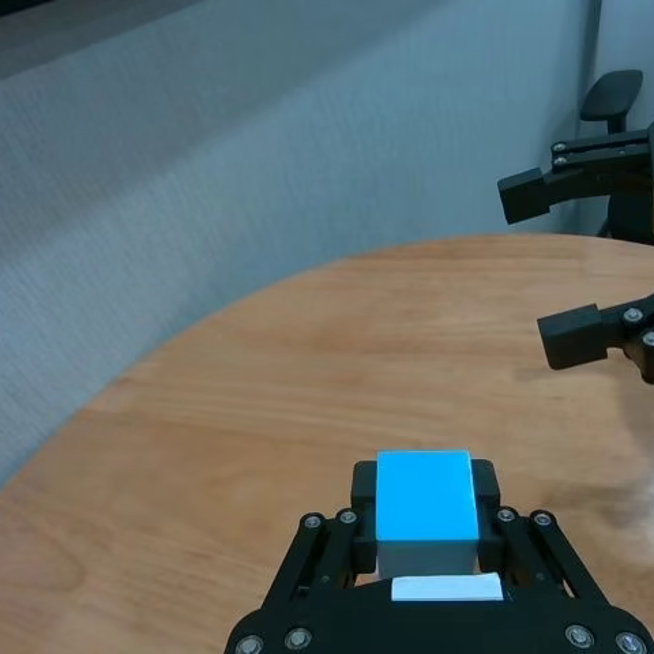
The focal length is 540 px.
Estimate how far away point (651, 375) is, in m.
0.152
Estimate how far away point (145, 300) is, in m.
0.429
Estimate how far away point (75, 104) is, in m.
0.353
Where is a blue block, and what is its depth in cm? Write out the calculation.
Position in the image: (425, 491)
Edges: (376, 514), (476, 514)
Apparent size = 476 − 376 = 100 px
Physical size ≈ 2.7 cm
Distance = focal length × physical size ÷ apparent size = 540 × 2.7 ÷ 100 = 14.6 cm
